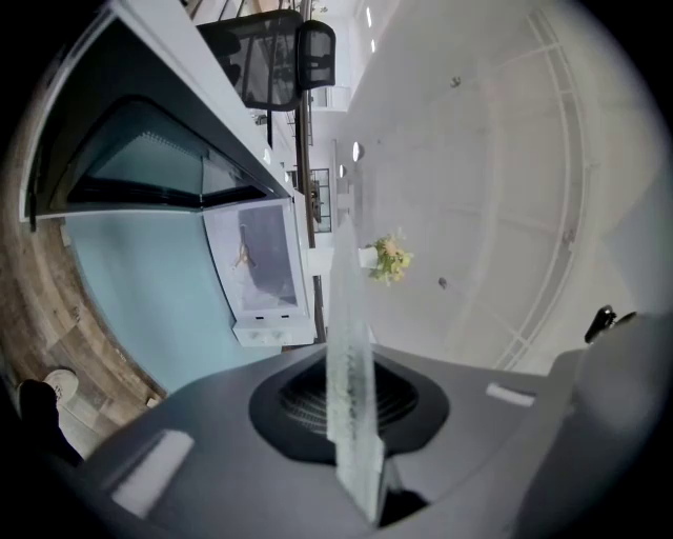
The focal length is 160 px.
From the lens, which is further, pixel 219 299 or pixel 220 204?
pixel 219 299

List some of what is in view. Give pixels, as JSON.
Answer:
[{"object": "plate", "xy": [346, 346]}]

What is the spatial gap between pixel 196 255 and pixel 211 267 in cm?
6.6

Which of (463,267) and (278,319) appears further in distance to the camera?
(463,267)

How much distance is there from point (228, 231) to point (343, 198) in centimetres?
673.6

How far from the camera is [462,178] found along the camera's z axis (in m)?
2.10

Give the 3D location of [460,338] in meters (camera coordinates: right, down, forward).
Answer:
(2.383, 1.438, 2.534)

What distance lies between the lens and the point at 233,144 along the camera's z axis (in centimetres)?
8.8

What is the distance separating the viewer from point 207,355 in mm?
283

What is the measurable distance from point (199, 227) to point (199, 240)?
31 mm

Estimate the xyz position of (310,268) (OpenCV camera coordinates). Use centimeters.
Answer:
(-9.7, 0.9, 51.2)

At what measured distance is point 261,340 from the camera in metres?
0.42

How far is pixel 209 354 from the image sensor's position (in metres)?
0.29

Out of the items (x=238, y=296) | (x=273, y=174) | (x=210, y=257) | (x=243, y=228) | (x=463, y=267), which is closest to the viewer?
(x=273, y=174)

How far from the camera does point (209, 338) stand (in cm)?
30.6

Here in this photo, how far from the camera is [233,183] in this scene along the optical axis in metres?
0.22

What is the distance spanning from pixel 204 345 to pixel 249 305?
0.17 metres

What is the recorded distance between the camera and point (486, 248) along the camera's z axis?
1958 mm
